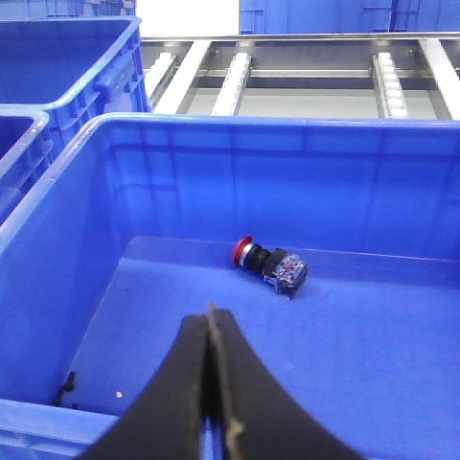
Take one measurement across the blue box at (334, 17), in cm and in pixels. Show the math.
Real size ≈ 41.2 cm
Opposite edges: (241, 17), (390, 17)
Size in pixels = 390 - 241 = 149 px
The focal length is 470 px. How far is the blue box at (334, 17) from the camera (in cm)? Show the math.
Distance = focal length · real size / size in pixels = 470 · 41.2 / 149 = 130.0 cm
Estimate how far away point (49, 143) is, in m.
0.49
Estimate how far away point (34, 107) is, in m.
0.51
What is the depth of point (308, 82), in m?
1.06
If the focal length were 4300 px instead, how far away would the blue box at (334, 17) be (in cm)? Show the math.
Distance = focal length · real size / size in pixels = 4300 · 41.2 / 149 = 1189.0 cm
